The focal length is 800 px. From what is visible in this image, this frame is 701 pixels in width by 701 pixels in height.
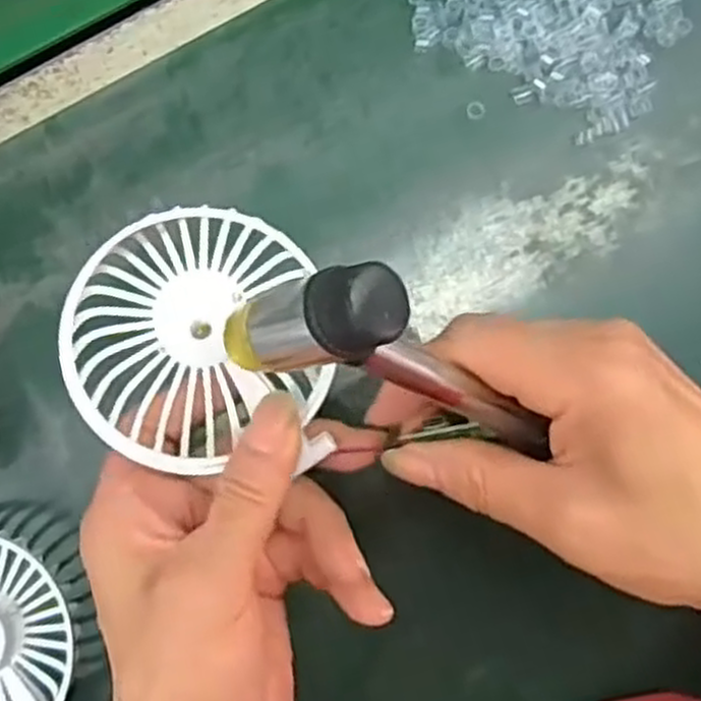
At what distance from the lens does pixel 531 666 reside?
37.6 cm

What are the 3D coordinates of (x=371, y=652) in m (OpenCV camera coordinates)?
(0.007, 0.126, 0.376)

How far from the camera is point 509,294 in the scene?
0.383 meters

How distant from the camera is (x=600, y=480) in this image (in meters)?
0.244

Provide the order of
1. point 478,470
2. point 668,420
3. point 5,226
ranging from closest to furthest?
point 668,420, point 478,470, point 5,226

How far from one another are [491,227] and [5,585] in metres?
0.271

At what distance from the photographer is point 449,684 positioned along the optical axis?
36.9cm

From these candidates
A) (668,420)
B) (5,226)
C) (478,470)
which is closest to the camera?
(668,420)

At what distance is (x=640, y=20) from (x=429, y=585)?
0.288 metres

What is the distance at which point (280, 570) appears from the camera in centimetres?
29.6

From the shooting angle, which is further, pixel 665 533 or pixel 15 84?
pixel 15 84

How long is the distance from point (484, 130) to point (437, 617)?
0.221 metres

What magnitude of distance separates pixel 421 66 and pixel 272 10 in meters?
0.081

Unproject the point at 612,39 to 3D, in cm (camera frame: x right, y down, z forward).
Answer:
(12.9, -15.6, 38.9)

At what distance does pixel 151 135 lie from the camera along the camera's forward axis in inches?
14.63

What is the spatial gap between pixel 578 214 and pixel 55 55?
271 millimetres

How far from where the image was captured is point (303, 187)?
37.3cm

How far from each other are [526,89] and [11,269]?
26.4 cm

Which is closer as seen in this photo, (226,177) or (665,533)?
(665,533)

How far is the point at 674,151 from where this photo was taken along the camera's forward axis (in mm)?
392

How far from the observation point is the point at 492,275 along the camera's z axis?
0.382 m

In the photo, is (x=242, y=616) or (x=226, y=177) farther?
(x=226, y=177)

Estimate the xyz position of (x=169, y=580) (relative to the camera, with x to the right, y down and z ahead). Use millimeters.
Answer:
(-55, 65, 246)
